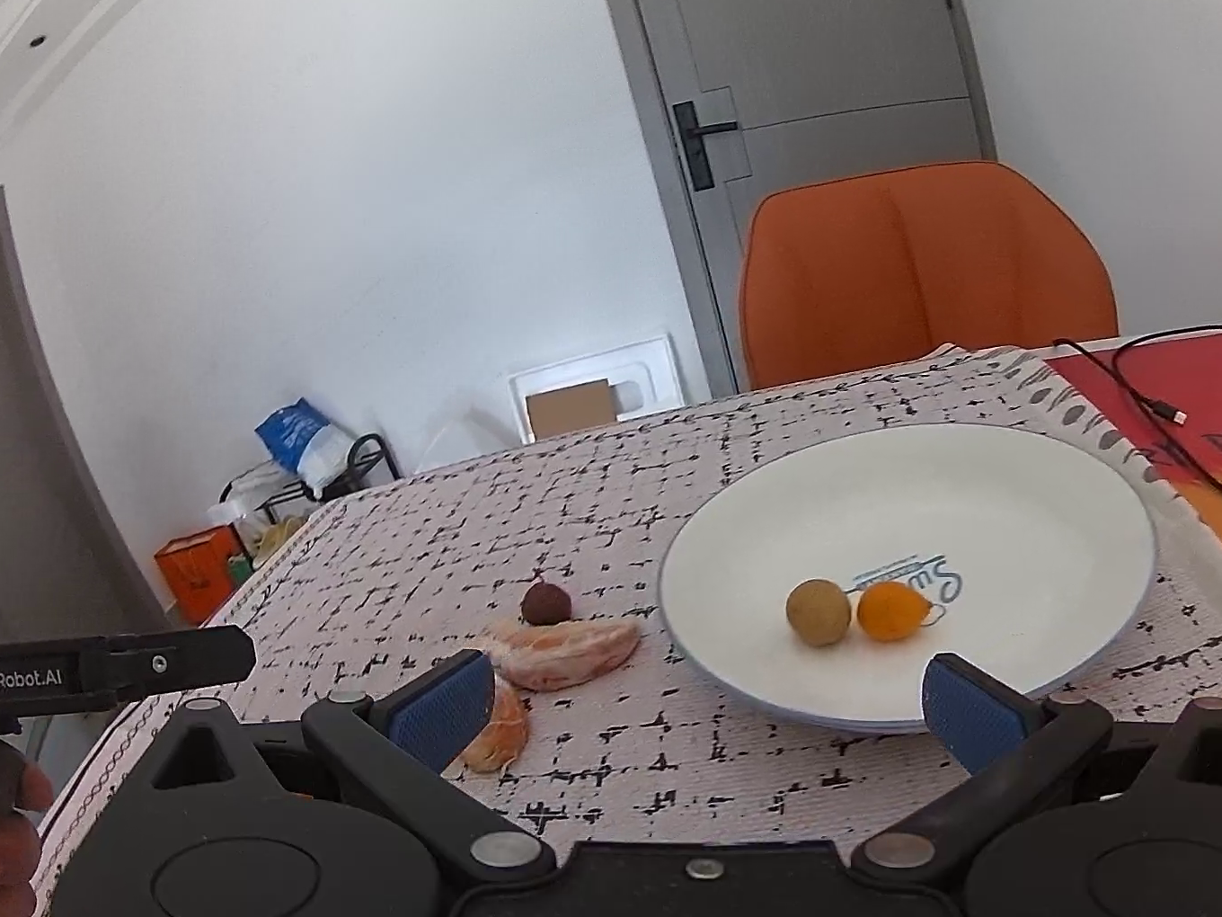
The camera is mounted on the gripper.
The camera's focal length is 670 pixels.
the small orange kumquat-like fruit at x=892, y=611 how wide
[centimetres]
2.6 cm
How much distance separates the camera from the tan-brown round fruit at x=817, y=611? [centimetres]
25.8 cm
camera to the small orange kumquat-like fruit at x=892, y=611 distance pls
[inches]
9.9 in
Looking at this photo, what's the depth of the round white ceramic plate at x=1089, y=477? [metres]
0.268 m
